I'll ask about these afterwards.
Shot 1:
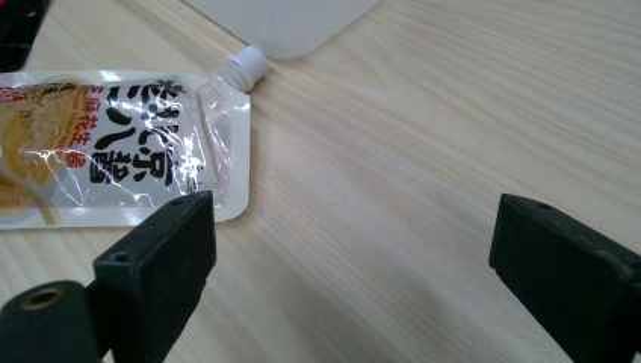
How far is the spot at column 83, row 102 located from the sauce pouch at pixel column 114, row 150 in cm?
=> about 3.2 cm
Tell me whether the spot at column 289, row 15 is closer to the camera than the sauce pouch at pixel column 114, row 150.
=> no
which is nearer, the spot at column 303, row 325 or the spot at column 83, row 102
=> the spot at column 303, row 325
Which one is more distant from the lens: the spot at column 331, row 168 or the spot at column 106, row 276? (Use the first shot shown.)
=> the spot at column 331, row 168
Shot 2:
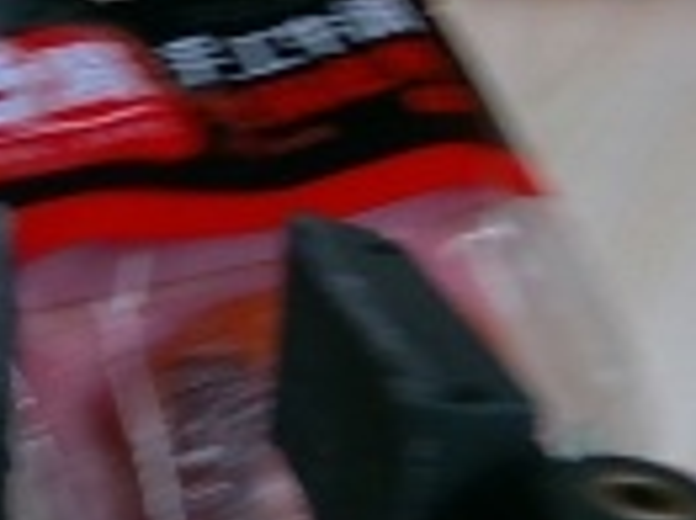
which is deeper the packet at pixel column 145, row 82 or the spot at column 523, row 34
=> the spot at column 523, row 34
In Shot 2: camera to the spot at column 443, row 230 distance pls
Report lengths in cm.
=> about 18.9 cm
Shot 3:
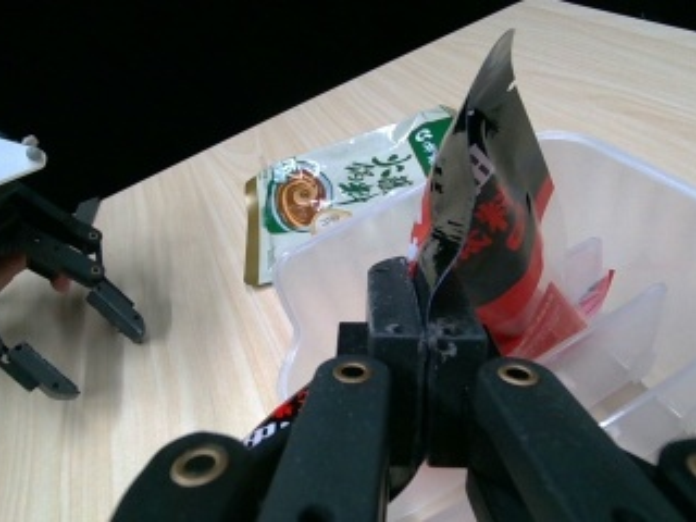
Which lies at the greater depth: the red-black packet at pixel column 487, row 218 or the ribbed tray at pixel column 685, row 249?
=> the ribbed tray
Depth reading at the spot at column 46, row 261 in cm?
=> about 27.5 cm
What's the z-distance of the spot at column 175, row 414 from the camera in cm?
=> about 25.4 cm
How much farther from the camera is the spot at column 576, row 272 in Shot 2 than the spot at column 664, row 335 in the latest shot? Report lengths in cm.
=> 4.0 cm
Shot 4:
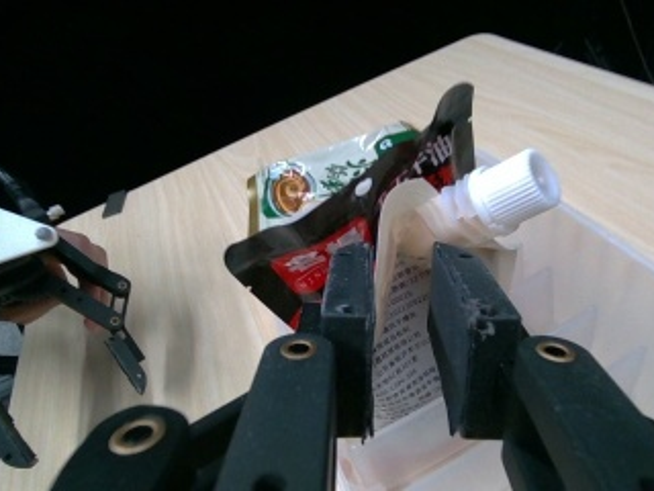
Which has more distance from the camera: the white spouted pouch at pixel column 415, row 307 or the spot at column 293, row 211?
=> the spot at column 293, row 211
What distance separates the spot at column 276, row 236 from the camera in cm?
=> about 16.4 cm
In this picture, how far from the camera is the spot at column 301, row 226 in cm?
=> about 16.4 cm
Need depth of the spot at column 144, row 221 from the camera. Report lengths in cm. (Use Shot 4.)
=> about 47.8 cm
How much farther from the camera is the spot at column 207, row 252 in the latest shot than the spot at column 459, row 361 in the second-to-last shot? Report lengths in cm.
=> 33.2 cm
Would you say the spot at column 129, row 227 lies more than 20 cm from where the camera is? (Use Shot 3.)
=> yes
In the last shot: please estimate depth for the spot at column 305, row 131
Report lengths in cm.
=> about 52.0 cm
